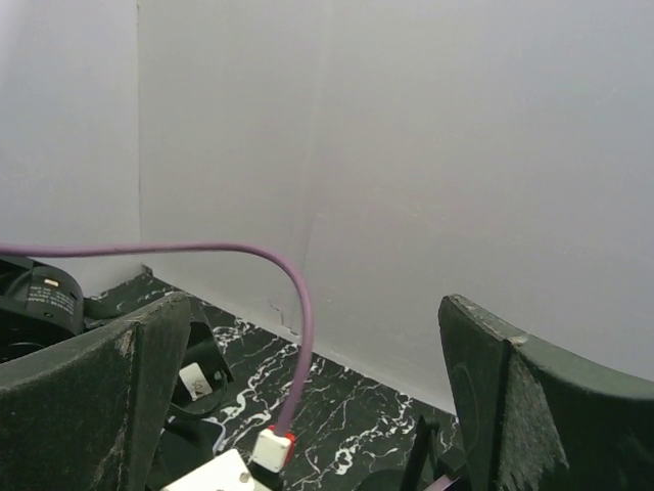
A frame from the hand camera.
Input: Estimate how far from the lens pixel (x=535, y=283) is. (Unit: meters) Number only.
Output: 0.607
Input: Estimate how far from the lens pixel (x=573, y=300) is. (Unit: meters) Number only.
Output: 0.590
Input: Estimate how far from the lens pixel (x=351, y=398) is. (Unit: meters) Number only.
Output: 0.687
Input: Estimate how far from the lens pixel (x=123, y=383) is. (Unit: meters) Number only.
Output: 0.103
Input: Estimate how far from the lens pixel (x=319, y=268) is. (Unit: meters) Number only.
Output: 0.769
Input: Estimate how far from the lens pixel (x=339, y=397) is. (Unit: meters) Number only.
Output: 0.683
